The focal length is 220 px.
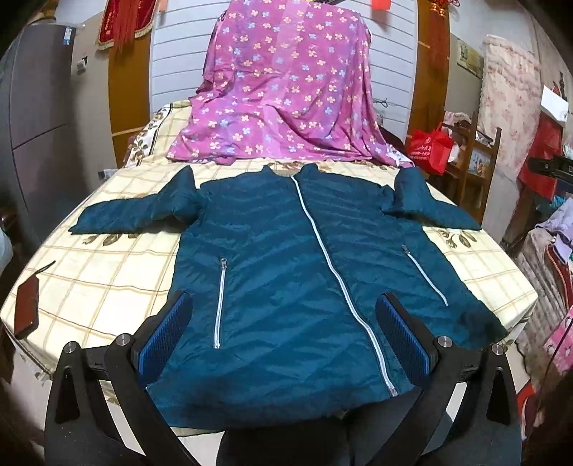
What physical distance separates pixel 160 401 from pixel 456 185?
1.60 metres

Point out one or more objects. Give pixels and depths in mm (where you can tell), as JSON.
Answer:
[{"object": "bed", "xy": [107, 273], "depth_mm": 319}, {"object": "dark phone", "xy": [27, 307]}, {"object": "dark teal puffer jacket", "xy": [287, 258], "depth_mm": 358}, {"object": "purple flowered cloth", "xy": [287, 89], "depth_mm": 1009}]

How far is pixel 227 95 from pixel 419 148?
50.31 inches

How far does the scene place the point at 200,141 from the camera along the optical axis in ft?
2.74

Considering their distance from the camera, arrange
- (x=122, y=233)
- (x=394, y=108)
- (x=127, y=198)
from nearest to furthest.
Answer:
(x=122, y=233) → (x=127, y=198) → (x=394, y=108)

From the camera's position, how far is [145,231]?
0.43m

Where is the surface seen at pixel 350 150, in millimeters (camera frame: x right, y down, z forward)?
(369, -467, 1127)

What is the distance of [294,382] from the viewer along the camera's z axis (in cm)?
18.5

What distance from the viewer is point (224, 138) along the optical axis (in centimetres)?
85.5

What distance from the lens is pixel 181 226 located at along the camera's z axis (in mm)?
456

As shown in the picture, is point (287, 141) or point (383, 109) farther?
point (383, 109)

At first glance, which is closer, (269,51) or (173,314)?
(173,314)

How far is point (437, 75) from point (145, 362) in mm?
1939

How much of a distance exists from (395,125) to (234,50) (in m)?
1.15

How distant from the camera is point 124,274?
324 millimetres

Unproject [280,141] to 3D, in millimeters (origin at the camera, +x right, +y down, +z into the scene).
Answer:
(-15, -462, 1036)

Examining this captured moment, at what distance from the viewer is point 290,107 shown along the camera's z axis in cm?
103.4

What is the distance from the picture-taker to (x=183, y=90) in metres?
1.02
